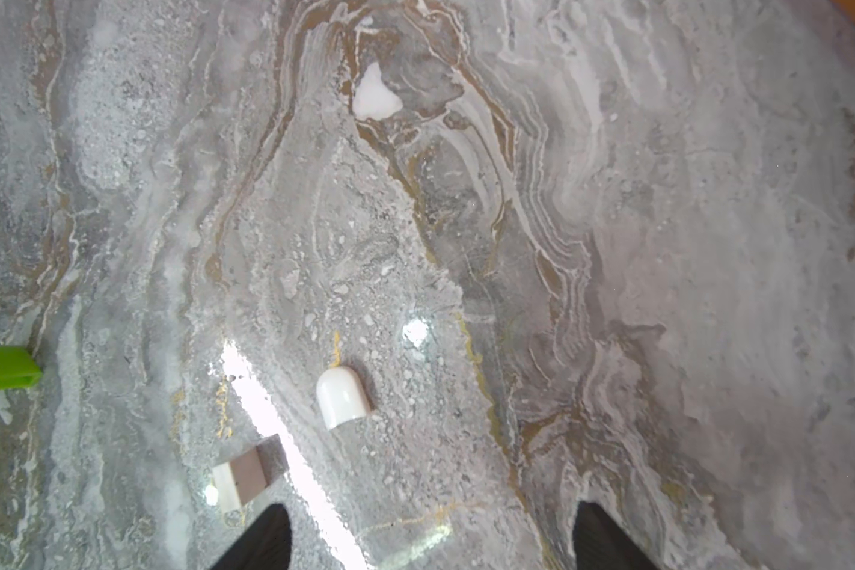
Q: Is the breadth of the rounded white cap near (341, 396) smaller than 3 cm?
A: yes
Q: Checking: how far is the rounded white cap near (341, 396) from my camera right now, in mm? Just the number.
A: 148
